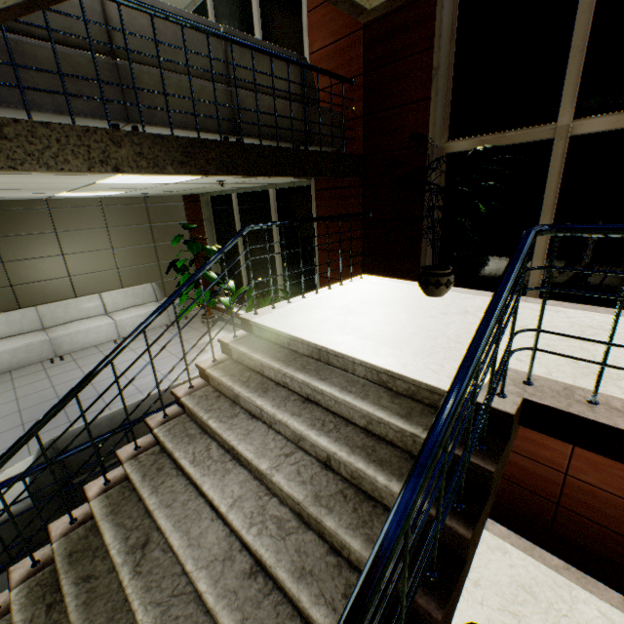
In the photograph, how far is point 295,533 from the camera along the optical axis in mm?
1866

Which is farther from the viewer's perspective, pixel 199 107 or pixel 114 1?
pixel 199 107

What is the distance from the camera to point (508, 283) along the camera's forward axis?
4.60 ft

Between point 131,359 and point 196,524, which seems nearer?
point 196,524

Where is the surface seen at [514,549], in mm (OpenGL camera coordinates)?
(2796, -3282, -4312)

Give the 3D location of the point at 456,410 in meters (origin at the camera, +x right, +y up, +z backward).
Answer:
(0.53, -0.36, -1.14)

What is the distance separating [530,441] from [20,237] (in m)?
9.72

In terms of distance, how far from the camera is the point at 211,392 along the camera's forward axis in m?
3.03

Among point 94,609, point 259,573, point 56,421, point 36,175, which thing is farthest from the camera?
point 56,421

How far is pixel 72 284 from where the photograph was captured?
7234 mm

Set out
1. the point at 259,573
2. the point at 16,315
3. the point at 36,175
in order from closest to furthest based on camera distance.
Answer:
the point at 259,573 < the point at 36,175 < the point at 16,315

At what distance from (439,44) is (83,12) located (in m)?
3.43

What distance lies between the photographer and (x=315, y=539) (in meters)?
1.83

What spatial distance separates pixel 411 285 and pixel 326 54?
357 centimetres

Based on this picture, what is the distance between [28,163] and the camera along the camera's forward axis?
201 cm

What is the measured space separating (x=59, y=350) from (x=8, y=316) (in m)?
1.20

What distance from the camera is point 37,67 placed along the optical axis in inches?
86.6

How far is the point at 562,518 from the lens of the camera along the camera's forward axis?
158 inches

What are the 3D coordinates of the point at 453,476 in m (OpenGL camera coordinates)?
(0.65, -0.76, -1.44)

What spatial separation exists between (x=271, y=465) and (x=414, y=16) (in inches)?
195

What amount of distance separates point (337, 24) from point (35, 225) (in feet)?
22.8

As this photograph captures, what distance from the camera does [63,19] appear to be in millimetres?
2260

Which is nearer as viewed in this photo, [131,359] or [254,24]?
[254,24]
